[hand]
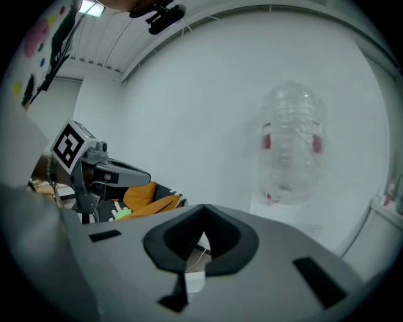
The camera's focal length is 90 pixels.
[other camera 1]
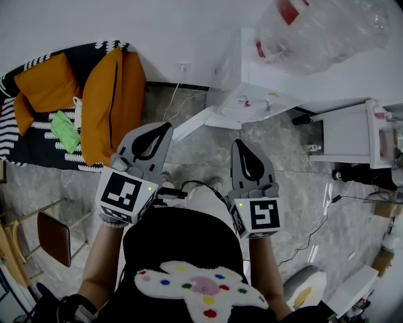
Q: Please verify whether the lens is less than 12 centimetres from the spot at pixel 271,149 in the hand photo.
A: No.
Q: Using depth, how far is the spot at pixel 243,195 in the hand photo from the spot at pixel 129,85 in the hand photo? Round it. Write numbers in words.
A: Two hundred seventy-four centimetres.
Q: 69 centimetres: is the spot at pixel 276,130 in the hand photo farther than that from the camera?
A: No.
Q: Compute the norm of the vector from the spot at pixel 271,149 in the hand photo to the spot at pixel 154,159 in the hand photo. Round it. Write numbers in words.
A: Ninety-nine centimetres.
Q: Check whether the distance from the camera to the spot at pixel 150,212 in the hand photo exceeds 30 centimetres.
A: Yes.
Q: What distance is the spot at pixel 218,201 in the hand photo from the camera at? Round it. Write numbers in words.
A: Sixty-three centimetres.
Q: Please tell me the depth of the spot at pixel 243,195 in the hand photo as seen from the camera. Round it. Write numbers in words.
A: Fifty-five centimetres.
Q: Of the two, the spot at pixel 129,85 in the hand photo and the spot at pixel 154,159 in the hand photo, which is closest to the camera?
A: The spot at pixel 154,159 in the hand photo.
